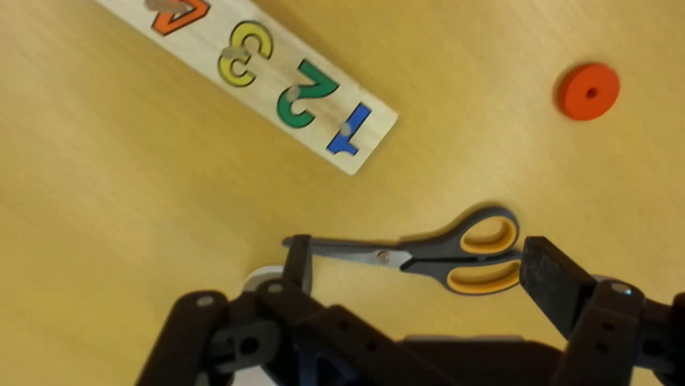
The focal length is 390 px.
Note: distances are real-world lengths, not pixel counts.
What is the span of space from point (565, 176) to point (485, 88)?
95 mm

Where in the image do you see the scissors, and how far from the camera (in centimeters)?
[383, 257], 31.4 centimeters

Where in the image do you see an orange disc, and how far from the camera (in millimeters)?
(588, 91), 265 millimeters

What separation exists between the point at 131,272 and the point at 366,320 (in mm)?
204

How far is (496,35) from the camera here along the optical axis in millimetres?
254

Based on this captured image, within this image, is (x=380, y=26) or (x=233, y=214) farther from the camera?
(x=233, y=214)

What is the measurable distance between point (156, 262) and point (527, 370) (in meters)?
0.308

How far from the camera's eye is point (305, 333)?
0.091m

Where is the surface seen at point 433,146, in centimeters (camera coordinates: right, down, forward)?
(6.5, -3.6, 28.5)

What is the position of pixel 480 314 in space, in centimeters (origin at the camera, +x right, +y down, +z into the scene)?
(12.0, 10.5, 34.8)

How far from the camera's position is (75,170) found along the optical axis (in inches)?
11.49

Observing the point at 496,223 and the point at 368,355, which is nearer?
the point at 368,355

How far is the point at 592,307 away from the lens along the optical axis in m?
0.099

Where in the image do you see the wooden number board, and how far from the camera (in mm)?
[267,80], 254 mm

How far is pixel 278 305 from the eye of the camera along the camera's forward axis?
0.351 ft

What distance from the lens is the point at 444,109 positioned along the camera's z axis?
10.79 inches

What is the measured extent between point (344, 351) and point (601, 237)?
31.0cm

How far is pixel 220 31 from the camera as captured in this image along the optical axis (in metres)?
0.242

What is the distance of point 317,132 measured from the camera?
0.881ft

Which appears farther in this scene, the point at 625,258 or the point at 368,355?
the point at 625,258
